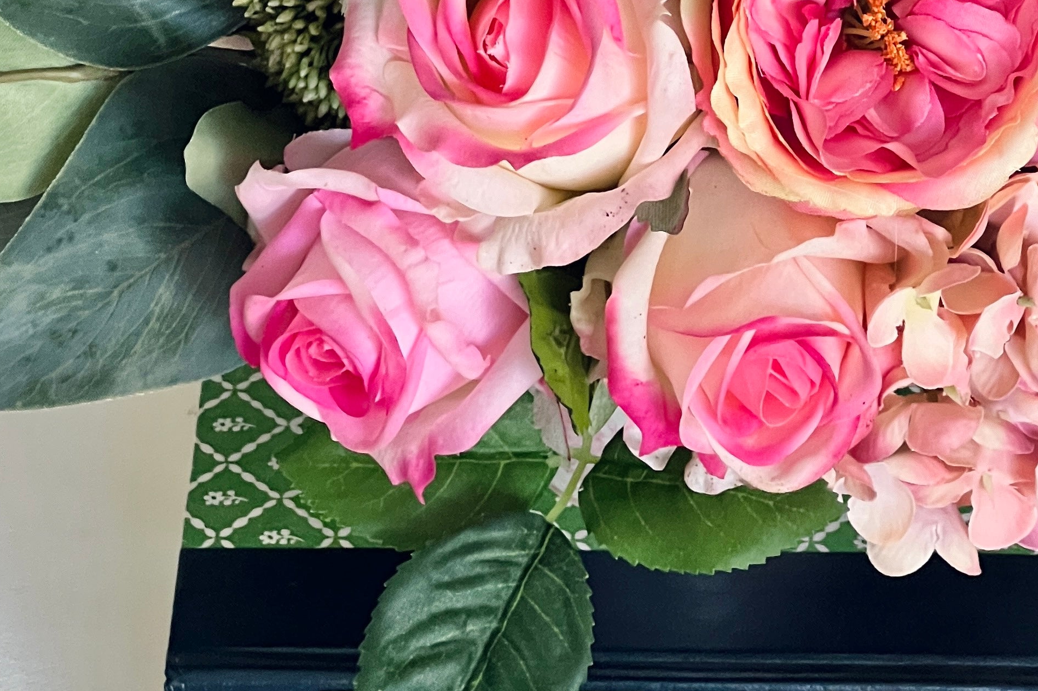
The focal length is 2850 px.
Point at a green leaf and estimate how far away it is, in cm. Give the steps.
Position in the image: (108, 263)
Edges: (16, 408), (241, 60)
Span in the image = √((241 - 16)² + (408 - 60)²) = 414 px
Actual span ≈ 8.1 cm
Depth = focal length × actual span / span in the image = 2850 × 8.1 / 414 = 55.8 cm
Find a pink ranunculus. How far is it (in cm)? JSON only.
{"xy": [891, 5], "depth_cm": 48.7}
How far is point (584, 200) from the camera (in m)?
0.490
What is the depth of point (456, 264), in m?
0.507
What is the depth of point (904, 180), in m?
0.482
